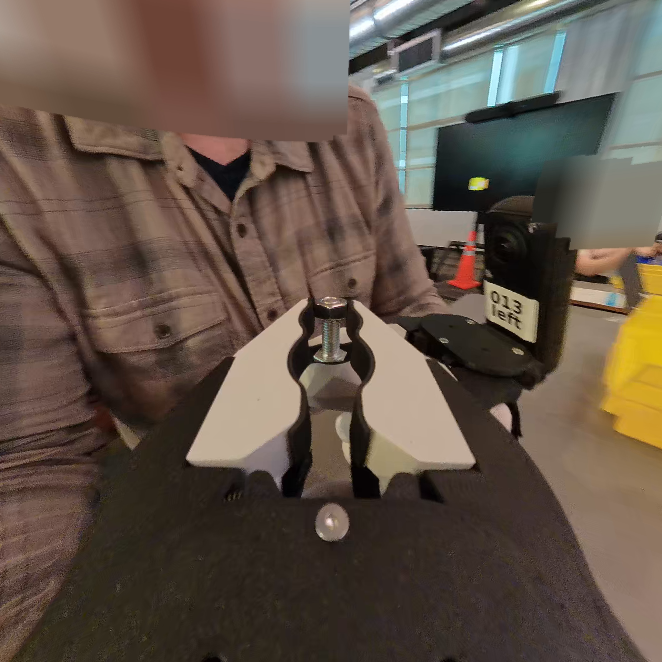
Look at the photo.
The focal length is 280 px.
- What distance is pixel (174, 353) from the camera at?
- 26.3 cm.
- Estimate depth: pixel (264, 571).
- 4.4 cm.
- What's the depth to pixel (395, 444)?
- 6.7 cm.
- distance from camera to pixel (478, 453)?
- 6.5 cm.
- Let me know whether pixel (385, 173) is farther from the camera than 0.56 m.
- No.
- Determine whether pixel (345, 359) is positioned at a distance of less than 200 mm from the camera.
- Yes.
